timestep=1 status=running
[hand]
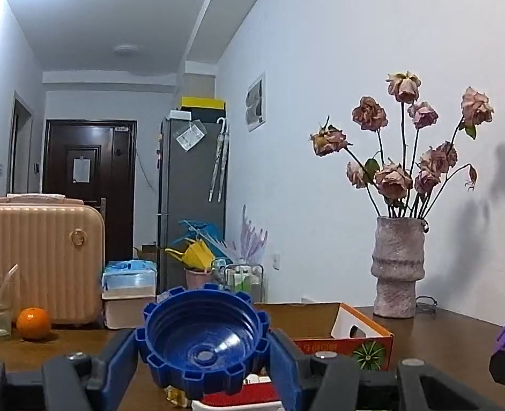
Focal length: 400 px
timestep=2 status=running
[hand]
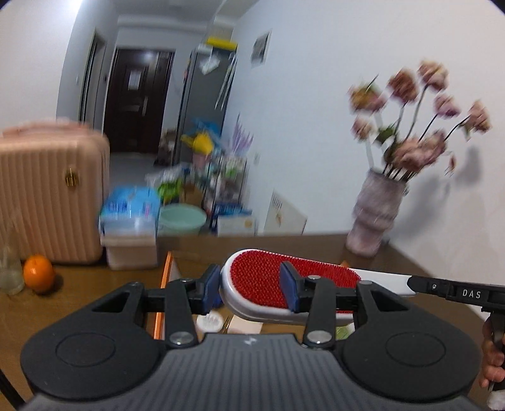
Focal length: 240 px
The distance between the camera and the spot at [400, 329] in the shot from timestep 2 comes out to 2 in.
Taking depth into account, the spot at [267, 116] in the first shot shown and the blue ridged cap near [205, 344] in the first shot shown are 97 in apart.
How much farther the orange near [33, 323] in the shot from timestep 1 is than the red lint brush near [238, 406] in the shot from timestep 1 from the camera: 8 in.
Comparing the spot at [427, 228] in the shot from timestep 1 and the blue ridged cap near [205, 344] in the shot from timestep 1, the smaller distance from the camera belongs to the blue ridged cap near [205, 344] in the shot from timestep 1.
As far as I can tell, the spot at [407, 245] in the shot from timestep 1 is 35 in from the camera.
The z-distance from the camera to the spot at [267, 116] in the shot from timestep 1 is 100 in.
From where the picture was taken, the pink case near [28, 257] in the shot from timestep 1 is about 26 in away.
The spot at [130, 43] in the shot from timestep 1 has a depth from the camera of 149 in.
